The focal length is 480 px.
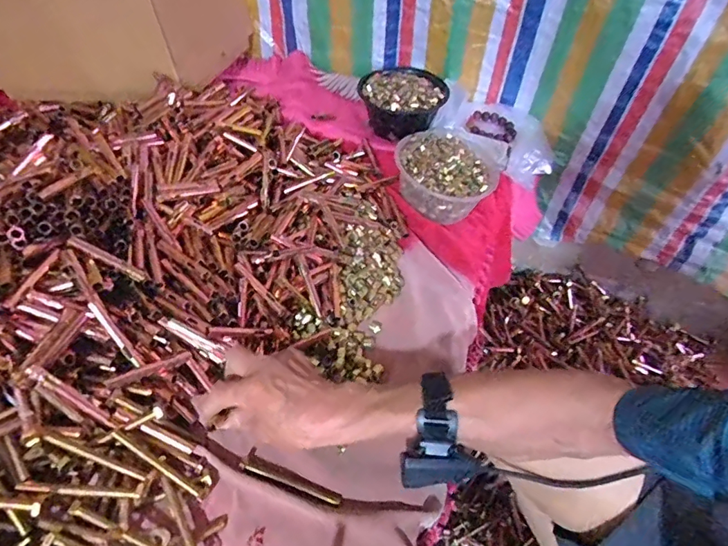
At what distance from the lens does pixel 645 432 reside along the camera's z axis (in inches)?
13.37

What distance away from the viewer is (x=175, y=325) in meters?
0.522

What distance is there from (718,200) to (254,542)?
3.321 ft

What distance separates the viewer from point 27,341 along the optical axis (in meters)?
0.467

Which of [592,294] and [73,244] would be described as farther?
[592,294]

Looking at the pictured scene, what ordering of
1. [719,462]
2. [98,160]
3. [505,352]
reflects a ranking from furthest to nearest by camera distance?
[505,352]
[98,160]
[719,462]

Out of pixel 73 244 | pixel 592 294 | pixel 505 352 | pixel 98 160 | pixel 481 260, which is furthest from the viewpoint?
pixel 592 294

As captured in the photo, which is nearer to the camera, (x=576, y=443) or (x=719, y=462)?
(x=719, y=462)

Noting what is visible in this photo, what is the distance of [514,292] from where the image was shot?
1.145 metres

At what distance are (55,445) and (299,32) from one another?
860 millimetres

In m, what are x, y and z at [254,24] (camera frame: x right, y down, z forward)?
(-0.231, -0.523, 1.004)

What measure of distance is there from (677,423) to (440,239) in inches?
17.13

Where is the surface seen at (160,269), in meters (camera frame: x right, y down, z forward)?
(-0.240, -0.005, 0.564)

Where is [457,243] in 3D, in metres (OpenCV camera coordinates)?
(0.140, -0.044, 0.715)

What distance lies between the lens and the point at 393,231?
730 millimetres

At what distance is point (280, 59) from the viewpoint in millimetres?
1017

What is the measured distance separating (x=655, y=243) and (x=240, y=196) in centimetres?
90.6

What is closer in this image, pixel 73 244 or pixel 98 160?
pixel 73 244

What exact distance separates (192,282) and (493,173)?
1.677ft

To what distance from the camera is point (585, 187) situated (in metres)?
1.031

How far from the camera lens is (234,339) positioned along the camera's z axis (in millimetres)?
537

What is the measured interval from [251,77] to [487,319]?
0.722 meters

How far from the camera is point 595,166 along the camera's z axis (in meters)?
0.985
